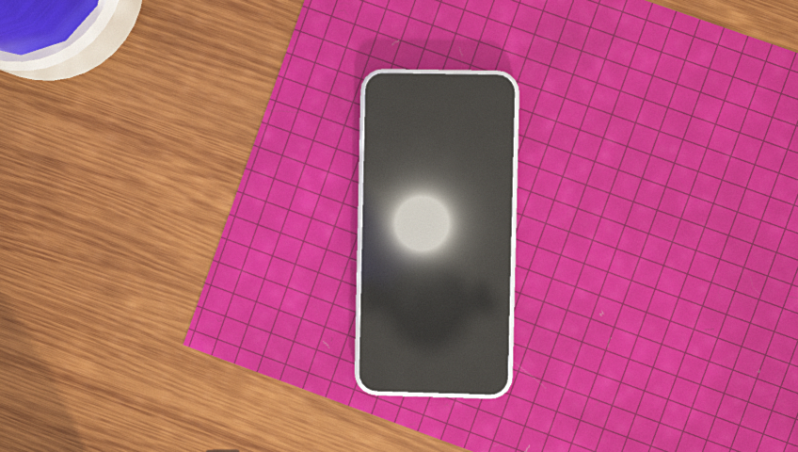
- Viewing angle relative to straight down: 2°
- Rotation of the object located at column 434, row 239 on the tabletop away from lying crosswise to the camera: 89°
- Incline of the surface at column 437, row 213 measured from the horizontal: 0°
